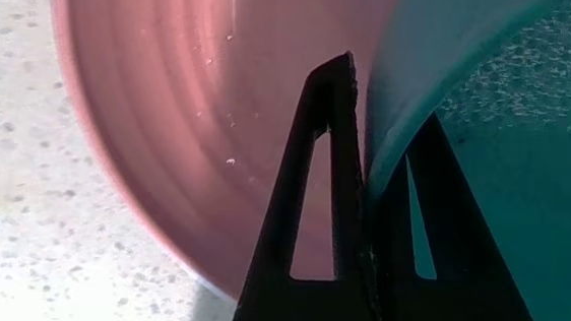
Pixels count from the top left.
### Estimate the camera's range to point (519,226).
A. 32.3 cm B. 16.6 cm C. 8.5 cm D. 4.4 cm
B

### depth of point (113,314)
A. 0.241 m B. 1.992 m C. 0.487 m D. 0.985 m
A

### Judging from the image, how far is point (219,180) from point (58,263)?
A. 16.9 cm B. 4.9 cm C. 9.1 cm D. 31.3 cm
C

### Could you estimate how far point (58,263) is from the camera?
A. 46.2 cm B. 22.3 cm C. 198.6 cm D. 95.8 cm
B

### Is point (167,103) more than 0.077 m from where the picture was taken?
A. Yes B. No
A

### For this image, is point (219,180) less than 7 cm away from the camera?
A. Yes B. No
B

